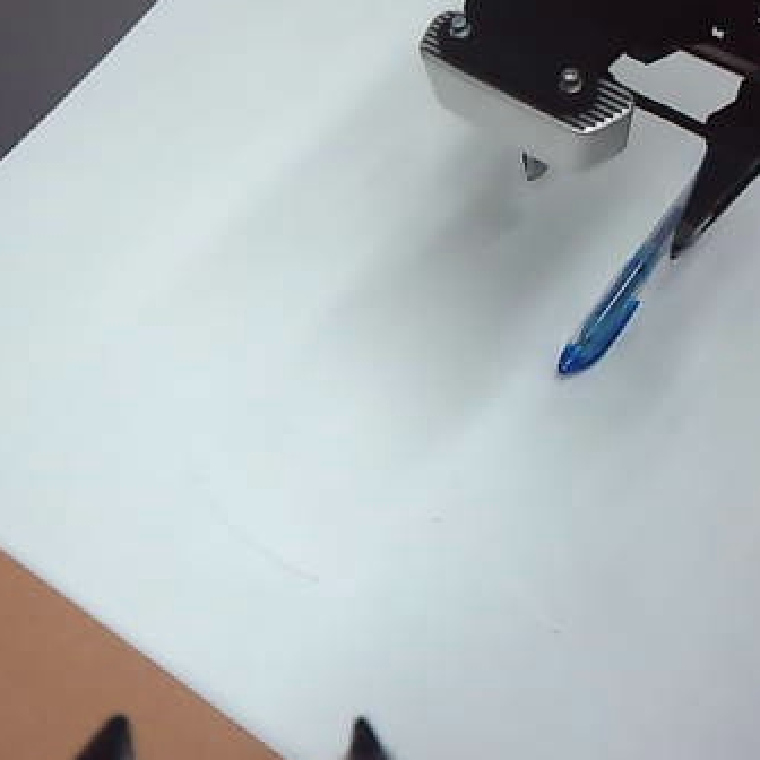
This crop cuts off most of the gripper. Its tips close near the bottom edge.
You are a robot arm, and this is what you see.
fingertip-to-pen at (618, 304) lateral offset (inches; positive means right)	5.0
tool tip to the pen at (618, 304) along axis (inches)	13.2
